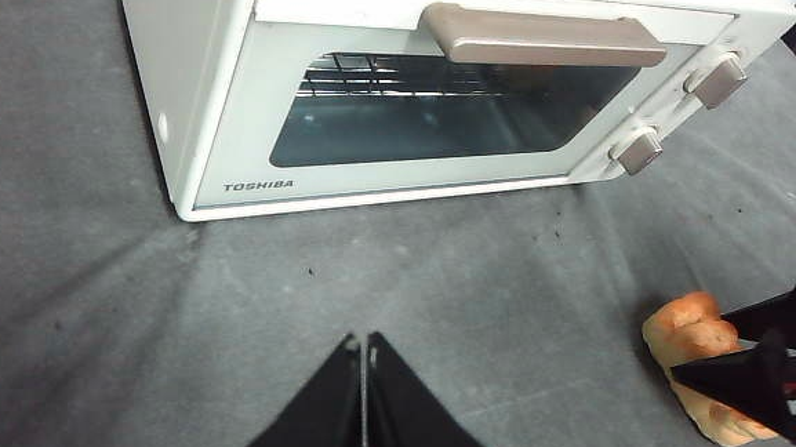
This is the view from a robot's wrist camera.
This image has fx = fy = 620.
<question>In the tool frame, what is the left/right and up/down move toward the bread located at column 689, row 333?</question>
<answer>Right by 0.223 metres / down by 0.167 metres</answer>
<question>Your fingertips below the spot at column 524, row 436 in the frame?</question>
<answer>No</answer>
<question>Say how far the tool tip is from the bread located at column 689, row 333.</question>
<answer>Approx. 0.390 metres</answer>
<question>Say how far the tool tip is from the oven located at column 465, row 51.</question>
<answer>Approx. 0.170 metres</answer>
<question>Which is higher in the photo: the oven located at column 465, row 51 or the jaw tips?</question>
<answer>The oven located at column 465, row 51</answer>
